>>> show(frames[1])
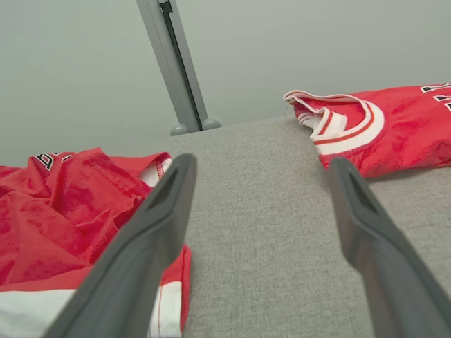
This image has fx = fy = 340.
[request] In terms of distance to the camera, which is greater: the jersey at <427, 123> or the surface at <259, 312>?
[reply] The jersey at <427, 123>
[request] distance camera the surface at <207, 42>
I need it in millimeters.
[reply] Around 637 mm
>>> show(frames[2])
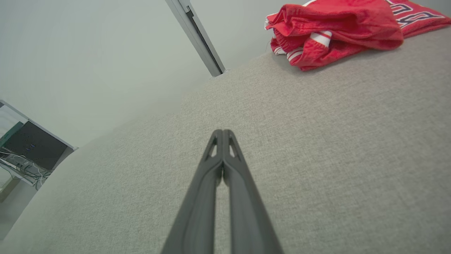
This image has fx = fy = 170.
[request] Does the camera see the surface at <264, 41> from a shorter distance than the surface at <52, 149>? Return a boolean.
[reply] True
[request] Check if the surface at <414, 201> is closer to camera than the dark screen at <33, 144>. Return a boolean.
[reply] True
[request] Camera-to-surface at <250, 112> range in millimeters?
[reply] Around 251 mm
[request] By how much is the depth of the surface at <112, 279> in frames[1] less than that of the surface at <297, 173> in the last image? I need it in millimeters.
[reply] 96 mm
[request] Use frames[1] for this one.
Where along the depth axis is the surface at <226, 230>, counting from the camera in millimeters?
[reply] Around 263 mm
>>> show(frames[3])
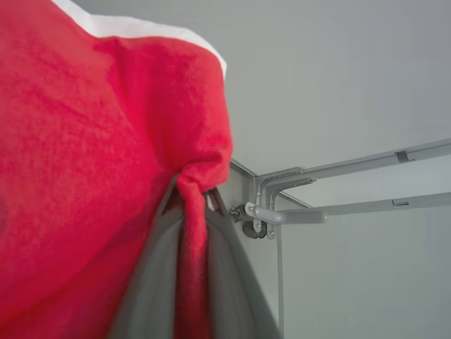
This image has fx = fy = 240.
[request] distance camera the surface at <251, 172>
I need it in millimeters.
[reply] Around 856 mm
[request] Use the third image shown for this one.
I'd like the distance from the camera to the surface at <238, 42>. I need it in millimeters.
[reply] Around 425 mm
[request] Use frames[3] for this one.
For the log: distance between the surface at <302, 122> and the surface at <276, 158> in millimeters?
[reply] Around 184 mm
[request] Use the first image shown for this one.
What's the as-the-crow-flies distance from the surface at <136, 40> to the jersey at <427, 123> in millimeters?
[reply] Around 539 mm
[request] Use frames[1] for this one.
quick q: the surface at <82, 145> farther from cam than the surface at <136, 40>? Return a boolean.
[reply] True
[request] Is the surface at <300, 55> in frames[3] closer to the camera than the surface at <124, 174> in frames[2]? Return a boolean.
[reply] False
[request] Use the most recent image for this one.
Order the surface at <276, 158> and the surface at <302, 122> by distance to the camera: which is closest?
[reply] The surface at <302, 122>
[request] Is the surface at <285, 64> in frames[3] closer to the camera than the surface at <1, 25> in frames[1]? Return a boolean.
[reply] True
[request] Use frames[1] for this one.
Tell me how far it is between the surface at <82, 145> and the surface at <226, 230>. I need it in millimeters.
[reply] Around 609 mm
